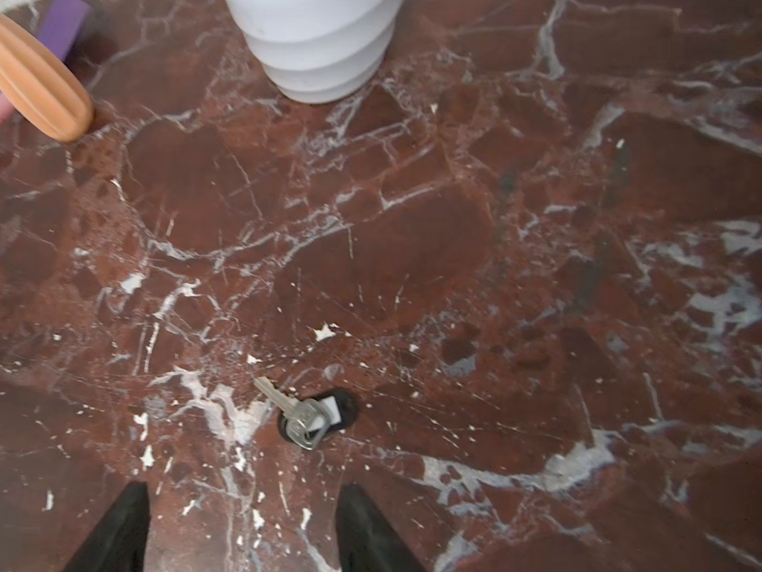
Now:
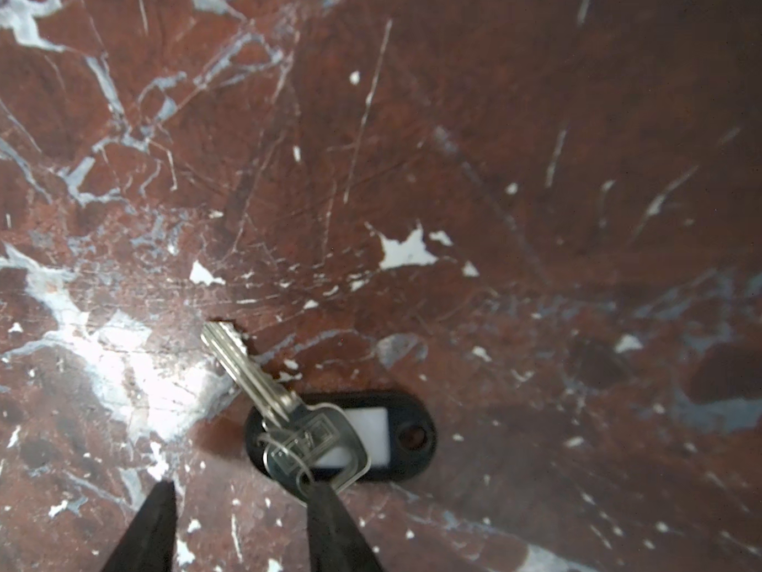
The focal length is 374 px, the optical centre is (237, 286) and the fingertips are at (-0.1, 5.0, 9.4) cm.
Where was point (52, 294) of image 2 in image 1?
[192, 382]
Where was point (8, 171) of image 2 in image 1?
[178, 338]
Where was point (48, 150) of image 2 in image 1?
[193, 327]
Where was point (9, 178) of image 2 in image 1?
[178, 340]
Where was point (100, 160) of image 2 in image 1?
[212, 326]
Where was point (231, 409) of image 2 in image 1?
[271, 418]
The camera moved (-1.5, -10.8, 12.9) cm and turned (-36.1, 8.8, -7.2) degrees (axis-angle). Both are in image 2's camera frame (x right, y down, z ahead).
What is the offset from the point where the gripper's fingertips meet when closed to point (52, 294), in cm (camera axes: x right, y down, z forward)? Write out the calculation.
In image 1: (192, 382)
Lens distortion: small
Without the rotation = (192, 382) rotated by (36.1, -8.8, 7.2) degrees = (130, 125)
Shift in y = 125 - 294 = -169 px
Pixels from centre = 125 - 286 = -161 px
Depth = (focal length · move down - pixels from centre · move ahead) / shift = (374 · (-10.8) - (-161) · 12.9) / (-169) = (-4039.2 - (-2076.9)) / (-169) = -1962.3 / (-169) = 11.6 cm
Right of the camera = (x - centre x) · depth / focal length = (52 - 237) · 11.6 / 374 = -5.7 cm
Down from the camera = (y - centre y) · depth / focal length = (294 - 286) · 11.6 / 374 = 0.2 cm
Offset = (right, down, depth) - fingertips = (-5.7, 0.2, 11.6) - (-0.1, 5.0, 9.4) = (-5.6, -4.8, 2.2) cm
Would closing now pinch that exact spot? no
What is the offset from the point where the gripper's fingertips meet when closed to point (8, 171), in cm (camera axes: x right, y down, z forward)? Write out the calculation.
In image 1: (178, 338)
Lens distortion: small
Without the rotation = (178, 338) rotated by (36.1, -8.8, 7.2) degrees = (113, 68)
Shift in x = 113 - 8 = 105 px
Pixels from centre = 113 - 237 = -124 px
Depth = (focal length · move right - pixels from centre · move ahead) / shift = (374 · (-1.5) - (-124) · 12.9) / 105 = (-561 - (-1599.6)) / 105 = 1038.6 / 105 = 9.9 cm
Right of the camera ≈ -6.1 cm
Down from the camera ≈ -2.8 cm
Offset = (right, down, depth) - fingertips = (-6.1, -2.8, 9.9) - (-0.1, 5.0, 9.4) = (-6.0, -7.8, 0.5) cm
Would closing now pinch that exact spot? no
